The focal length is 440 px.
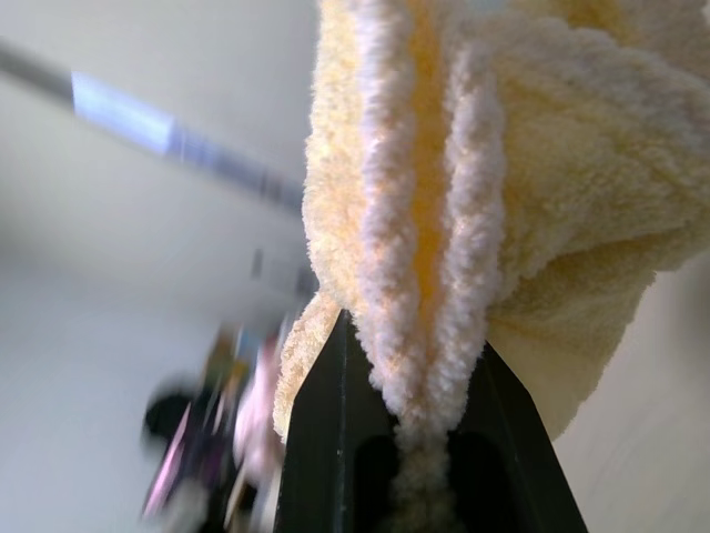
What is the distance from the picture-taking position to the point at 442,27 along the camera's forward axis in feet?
0.196

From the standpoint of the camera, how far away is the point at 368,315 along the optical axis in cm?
6.2

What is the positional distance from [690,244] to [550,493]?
2.15 inches

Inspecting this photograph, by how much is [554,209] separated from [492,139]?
0.018 meters

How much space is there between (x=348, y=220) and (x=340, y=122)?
1.6 centimetres

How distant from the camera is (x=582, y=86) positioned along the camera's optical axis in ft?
0.220

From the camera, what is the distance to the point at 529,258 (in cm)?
7.1

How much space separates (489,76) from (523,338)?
57 millimetres

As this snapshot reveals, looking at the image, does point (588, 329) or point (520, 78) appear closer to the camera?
point (520, 78)

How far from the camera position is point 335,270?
0.236 ft

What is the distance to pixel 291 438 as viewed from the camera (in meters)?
0.059

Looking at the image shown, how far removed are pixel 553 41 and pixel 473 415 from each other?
0.058m

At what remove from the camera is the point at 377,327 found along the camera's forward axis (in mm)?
60

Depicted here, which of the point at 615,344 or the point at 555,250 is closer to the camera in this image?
the point at 555,250

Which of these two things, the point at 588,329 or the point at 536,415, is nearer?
the point at 536,415

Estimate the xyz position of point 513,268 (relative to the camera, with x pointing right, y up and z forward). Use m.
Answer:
(0.027, 0.000, 0.071)

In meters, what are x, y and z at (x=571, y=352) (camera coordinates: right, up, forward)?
(0.054, -0.021, 0.105)

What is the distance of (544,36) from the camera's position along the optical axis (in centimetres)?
6.7

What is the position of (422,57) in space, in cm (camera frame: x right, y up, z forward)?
(1.0, 2.9, 6.0)

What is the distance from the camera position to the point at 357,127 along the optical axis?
2.54 inches

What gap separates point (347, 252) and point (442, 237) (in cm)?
1.5
